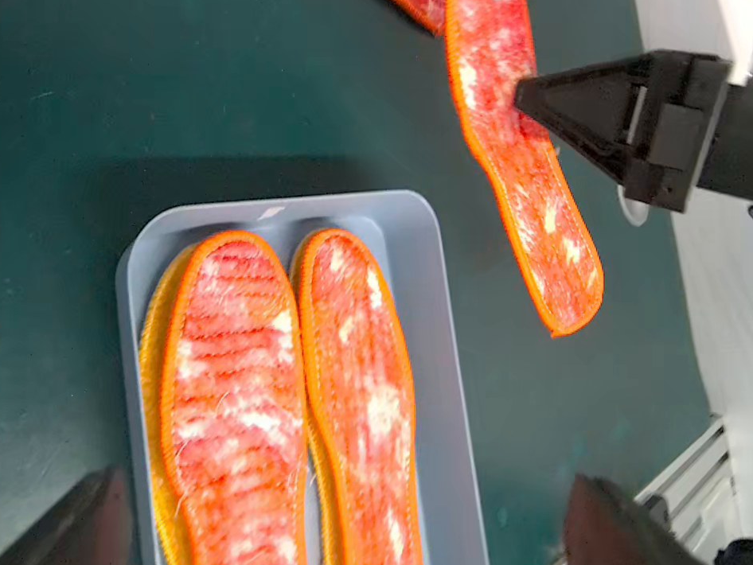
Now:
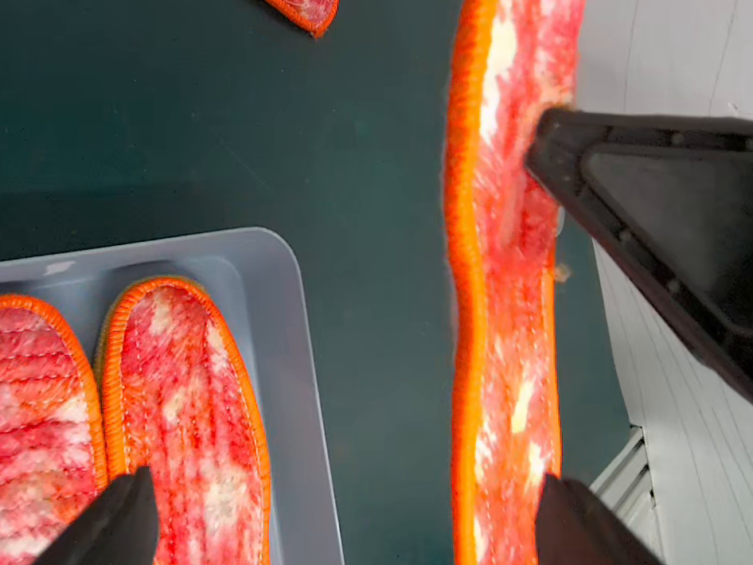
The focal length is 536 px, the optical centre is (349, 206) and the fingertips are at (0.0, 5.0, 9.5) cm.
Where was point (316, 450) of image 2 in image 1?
[454, 393]
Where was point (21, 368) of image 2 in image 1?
[251, 285]
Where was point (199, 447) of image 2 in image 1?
[363, 366]
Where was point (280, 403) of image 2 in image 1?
[419, 341]
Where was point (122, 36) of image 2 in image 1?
[298, 35]
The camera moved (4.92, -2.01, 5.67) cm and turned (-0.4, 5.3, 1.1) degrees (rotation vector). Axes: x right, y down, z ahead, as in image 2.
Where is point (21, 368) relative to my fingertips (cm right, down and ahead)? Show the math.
In image 1: (251, 285)
Lens distortion: small
Without the rotation = (251, 285) rotated by (0.4, -5.3, -1.1) degrees = (200, 285)
Parallax in x = 200 - 21 = 179 px
Pixels from centre = 200 - 349 = -149 px
Depth = (focal length × move right - pixels from centre × move ahead) / parallax = (536 × 4.92 - (-149) × 5.67) / 179 = (2637.12 - (-844.83)) / 179 = 3481.95 / 179 = 19.5 cm
Right of the camera ≈ -12.0 cm
Down from the camera ≈ 5.5 cm
From the fingertips = (right, down, depth) - fingertips = (-12.0, 5.5, 19.5) - (0.0, 5.0, 9.5) = (-12.0, 0.5, 10.0) cm
Between the fingers? no
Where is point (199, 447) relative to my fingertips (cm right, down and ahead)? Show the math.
In image 1: (363, 366)
Lens distortion: small
Without the rotation = (363, 366) rotated by (0.4, -5.3, -1.1) degrees = (316, 362)
Parallax in x = 316 - 199 = 117 px
Pixels from centre = 316 - 349 = -33 px
Depth = (focal length × move right - pixels from centre × move ahead) / parallax = (536 × 4.92 - (-33) × 5.67) / 117 = (2637.12 - (-187.11)) / 117 = 2824.23 / 117 = 24.1 cm
Right of the camera ≈ -6.8 cm
Down from the camera ≈ 10.2 cm
From the fingertips = (right, down, depth) - fingertips = (-6.8, 10.2, 24.1) - (0.0, 5.0, 9.5) = (-6.8, 5.2, 14.6) cm
Between the fingers? no
